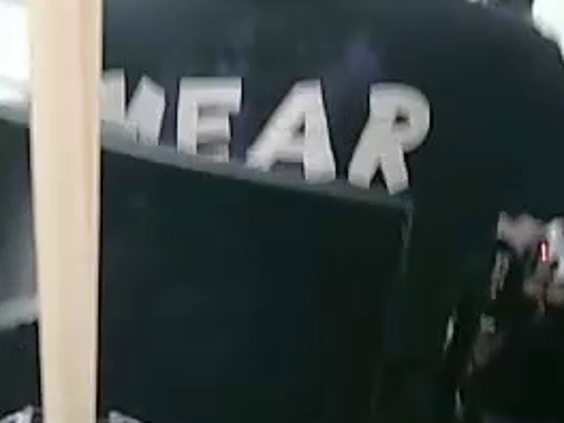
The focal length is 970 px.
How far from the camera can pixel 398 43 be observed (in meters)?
0.744

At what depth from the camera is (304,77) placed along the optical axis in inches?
29.46

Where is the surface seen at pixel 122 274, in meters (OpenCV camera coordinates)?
(-0.111, 0.044, 0.672)

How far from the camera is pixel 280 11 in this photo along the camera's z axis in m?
0.764

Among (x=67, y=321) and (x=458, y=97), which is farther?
(x=458, y=97)

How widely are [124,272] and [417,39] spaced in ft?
0.905

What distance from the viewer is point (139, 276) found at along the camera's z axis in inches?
26.42

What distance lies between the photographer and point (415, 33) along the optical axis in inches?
29.39

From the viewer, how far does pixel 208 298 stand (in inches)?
26.31

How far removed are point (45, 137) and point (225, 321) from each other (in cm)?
56.6

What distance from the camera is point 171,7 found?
781mm

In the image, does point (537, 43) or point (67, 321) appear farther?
point (537, 43)

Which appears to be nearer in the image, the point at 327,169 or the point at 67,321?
the point at 67,321

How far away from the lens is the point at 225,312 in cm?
67.0

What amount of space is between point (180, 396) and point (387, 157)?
0.770ft

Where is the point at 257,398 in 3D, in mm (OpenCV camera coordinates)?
(-17, 133, 691)

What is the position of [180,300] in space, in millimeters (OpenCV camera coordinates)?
(-70, 62, 673)

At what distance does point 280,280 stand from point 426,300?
0.550 feet

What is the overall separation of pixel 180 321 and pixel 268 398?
0.273ft

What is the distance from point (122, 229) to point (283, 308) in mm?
122

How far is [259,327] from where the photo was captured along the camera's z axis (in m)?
0.669
